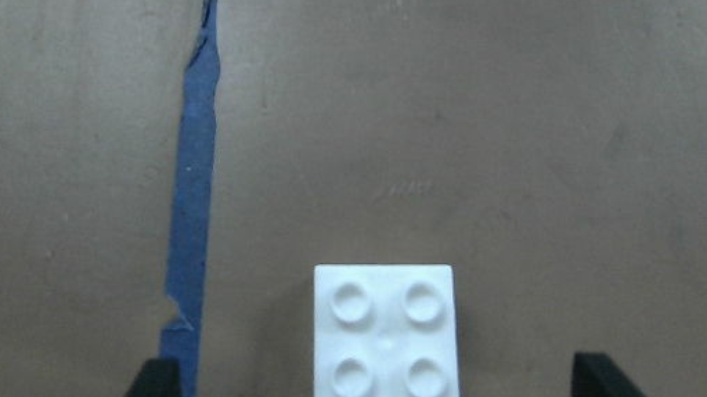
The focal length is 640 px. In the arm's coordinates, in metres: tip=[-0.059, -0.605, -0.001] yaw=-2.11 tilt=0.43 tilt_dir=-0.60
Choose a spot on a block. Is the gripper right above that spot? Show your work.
Block: pixel (385, 347)
Going straight down, the gripper lands at: (372, 371)
Offset right in the picture ≈ 0.001 m
Offset up in the picture ≈ 0.005 m
Picture right, in the arm's axes = (cos(yaw), sin(yaw)) = (cos(-2.11), sin(-2.11)) = (-0.513, -0.858)
Picture up, in the arm's axes = (-sin(yaw), cos(yaw)) = (0.858, -0.513)
Move = offset right * picture right + offset up * picture up = 0.001 * (-0.513, -0.858) + 0.005 * (0.858, -0.513) = (0.004, -0.003) m
New position = tip + move = (-0.059, -0.605) + (0.004, -0.003) = (-0.055, -0.608) m
Distance to move = sqrt(0.004^2 + (-0.003)^2) = 0.005 m
Lined up (within 0.02 m)? 0.005 < 0.02, so yes
